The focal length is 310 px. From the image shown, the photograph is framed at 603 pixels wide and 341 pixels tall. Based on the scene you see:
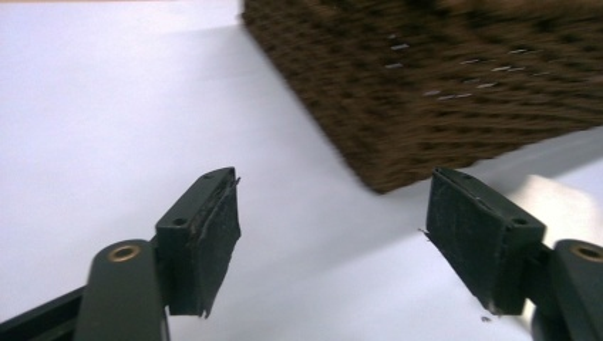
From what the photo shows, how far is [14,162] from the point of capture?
0.591 ft

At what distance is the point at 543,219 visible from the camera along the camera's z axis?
0.634 feet

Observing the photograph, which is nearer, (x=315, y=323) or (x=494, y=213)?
(x=494, y=213)

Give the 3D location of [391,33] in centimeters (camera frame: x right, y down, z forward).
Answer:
(4.2, -6.5, 14.4)

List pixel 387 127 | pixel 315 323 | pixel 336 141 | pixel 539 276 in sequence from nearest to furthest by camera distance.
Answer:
1. pixel 539 276
2. pixel 315 323
3. pixel 387 127
4. pixel 336 141

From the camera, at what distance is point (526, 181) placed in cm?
22.1

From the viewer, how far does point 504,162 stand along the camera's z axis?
23.1 cm

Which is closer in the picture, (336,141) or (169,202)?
(169,202)

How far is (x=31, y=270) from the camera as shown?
141mm

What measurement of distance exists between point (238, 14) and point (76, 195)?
0.884ft

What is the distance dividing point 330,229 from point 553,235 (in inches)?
5.41

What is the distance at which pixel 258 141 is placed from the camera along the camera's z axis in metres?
0.216

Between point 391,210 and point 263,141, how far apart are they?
0.320 ft

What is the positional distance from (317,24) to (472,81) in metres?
0.105

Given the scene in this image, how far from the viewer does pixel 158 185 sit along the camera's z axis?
0.595ft

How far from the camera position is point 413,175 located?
0.634 feet

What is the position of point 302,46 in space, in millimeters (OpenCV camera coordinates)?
(0, -92, 227)
